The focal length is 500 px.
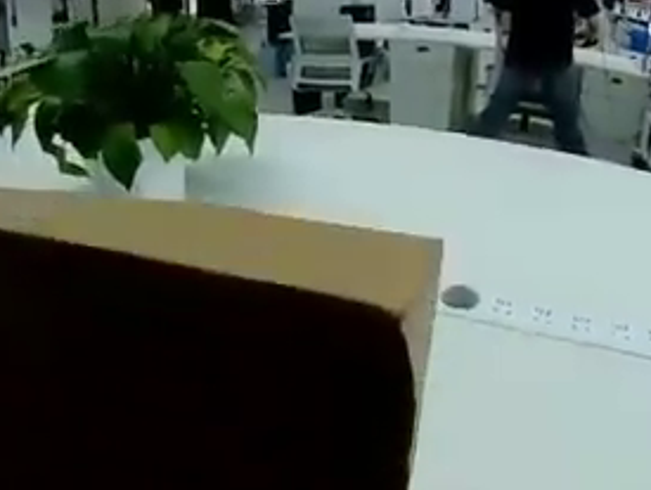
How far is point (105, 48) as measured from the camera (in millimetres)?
509

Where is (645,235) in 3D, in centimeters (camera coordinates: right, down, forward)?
(45.3, -2.7, 61.0)

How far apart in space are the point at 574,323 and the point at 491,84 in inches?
107.38

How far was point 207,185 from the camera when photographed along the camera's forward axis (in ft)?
2.586

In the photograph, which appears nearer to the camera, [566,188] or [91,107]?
[91,107]

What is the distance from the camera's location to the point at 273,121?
110.8 centimetres

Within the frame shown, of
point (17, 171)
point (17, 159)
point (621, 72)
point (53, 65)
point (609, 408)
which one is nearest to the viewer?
point (609, 408)

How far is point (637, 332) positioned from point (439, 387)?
0.231 m

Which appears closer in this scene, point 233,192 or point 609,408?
point 609,408

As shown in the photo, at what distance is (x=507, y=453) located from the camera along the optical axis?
323mm

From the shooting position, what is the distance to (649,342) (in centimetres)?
41.6

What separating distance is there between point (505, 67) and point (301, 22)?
1.431m

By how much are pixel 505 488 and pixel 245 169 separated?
2.223ft

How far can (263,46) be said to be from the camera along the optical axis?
4.757 m

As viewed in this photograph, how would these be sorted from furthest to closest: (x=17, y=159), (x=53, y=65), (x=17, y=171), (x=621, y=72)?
(x=621, y=72), (x=17, y=159), (x=17, y=171), (x=53, y=65)

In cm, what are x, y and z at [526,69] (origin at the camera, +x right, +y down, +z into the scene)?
(107.8, -101.1, 250.4)

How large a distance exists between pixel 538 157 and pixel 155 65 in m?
0.691

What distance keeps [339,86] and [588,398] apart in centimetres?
317.1

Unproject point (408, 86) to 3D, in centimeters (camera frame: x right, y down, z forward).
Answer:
(50.6, -103.5, 308.1)

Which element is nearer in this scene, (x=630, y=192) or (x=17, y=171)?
(x=630, y=192)

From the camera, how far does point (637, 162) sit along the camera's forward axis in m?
2.309

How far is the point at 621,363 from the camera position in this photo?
393 mm

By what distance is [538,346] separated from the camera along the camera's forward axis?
16.61 inches
